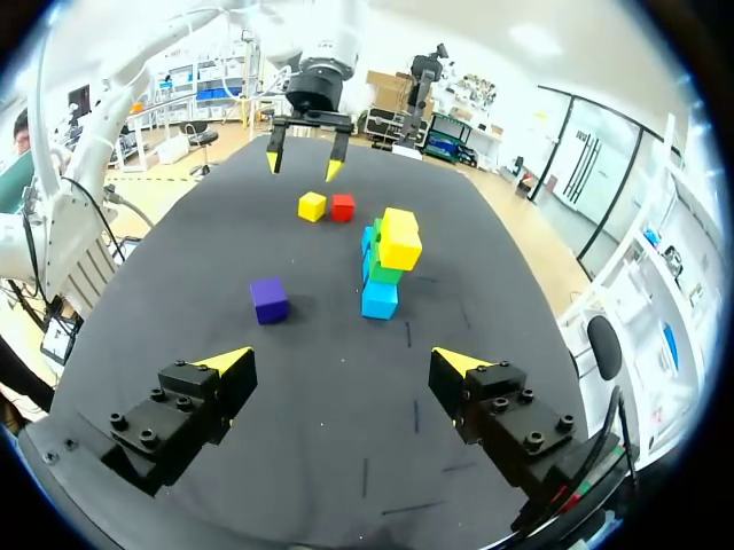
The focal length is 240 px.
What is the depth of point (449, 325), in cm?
26.0
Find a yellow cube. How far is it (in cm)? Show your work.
Position in the image: (401, 246)
Opposite edges: (397, 268), (402, 228)
Apparent size = sqrt((402 - 397)^2 + (268 - 228)^2) = 40 px
Physical size: about 3.6 cm
Depth = focal length * physical size / apparent size = 240 * 3.6 / 40 = 21.6 cm
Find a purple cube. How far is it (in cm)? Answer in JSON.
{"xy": [268, 295], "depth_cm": 21.1}
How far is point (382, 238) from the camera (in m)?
0.23
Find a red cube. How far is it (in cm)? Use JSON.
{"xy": [342, 203], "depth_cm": 35.1}
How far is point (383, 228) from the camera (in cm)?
23.4
